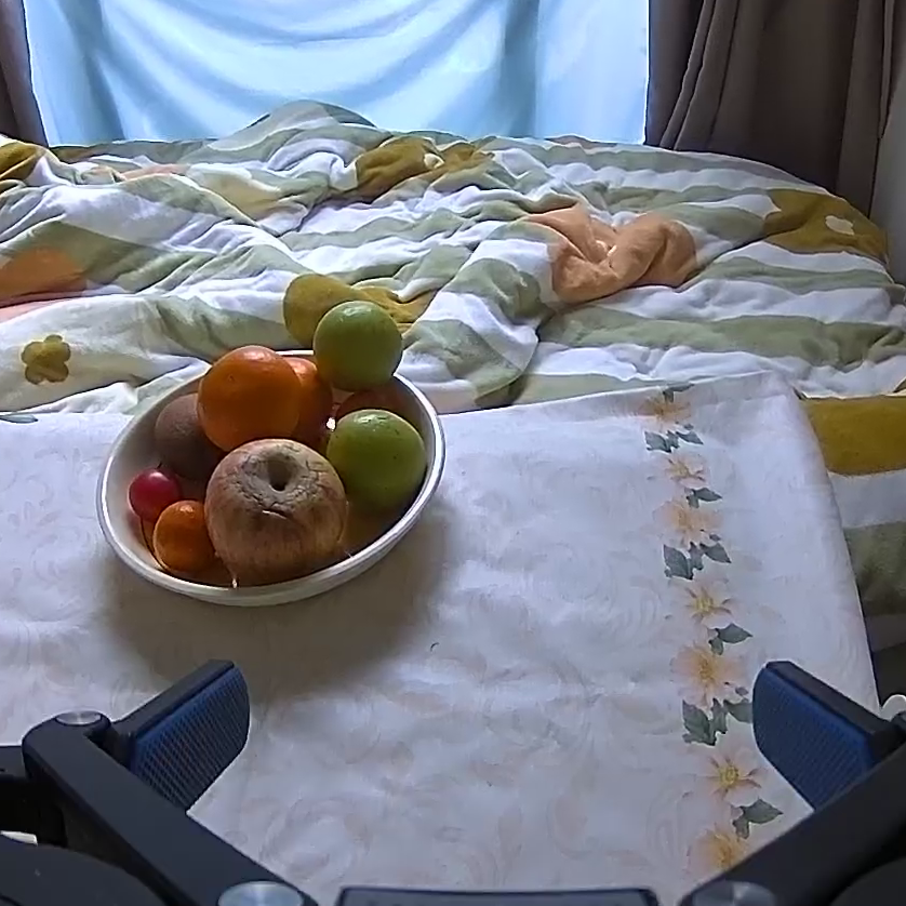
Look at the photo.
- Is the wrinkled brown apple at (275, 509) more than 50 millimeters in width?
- Yep.
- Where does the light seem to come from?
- Daylight seems to come from the covered window at the back.
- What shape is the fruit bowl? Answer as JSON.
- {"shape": "round"}
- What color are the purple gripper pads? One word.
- Blue
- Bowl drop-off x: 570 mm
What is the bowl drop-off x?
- It's 570 mm
